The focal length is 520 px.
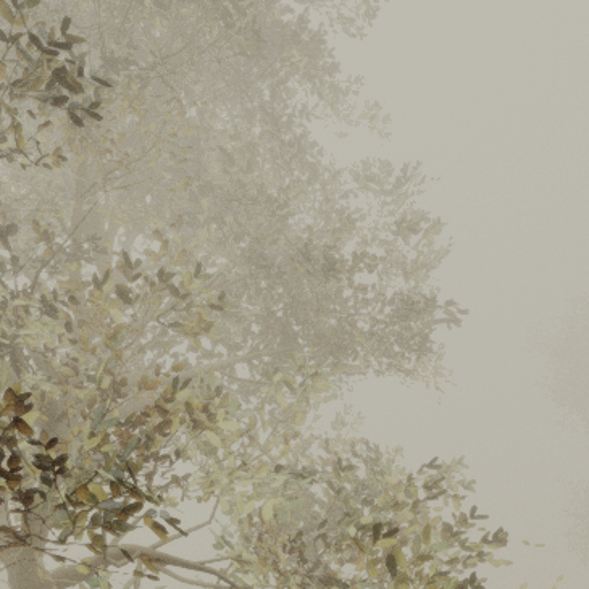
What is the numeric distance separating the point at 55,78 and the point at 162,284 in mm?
2349

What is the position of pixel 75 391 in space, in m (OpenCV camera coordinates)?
(-1.87, 0.81, 4.31)

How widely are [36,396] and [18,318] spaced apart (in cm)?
115

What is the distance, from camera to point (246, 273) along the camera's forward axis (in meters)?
8.18

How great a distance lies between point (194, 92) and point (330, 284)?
407 centimetres

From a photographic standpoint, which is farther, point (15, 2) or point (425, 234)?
point (425, 234)

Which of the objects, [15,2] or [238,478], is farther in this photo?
[238,478]

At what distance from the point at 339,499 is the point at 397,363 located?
7.99 feet

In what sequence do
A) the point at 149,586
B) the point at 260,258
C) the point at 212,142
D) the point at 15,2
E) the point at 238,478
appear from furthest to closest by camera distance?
the point at 149,586 > the point at 212,142 > the point at 260,258 > the point at 238,478 > the point at 15,2

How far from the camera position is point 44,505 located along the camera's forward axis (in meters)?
3.51

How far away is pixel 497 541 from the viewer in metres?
5.35

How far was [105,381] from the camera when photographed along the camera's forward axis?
13.0 feet

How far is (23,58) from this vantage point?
311 cm

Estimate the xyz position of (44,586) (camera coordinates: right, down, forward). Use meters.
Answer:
(-2.75, 3.18, 5.63)

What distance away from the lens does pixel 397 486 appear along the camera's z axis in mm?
5981

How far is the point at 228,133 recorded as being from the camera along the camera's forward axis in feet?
25.8

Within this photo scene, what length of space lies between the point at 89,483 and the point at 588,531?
108 ft

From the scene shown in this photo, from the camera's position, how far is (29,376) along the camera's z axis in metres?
4.92

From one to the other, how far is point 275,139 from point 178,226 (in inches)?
93.6

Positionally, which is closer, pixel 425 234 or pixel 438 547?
pixel 438 547

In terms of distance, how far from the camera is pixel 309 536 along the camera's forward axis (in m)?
8.98

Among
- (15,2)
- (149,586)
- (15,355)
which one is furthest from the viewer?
(149,586)

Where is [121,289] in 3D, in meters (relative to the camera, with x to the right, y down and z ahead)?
(-1.66, -0.06, 4.84)
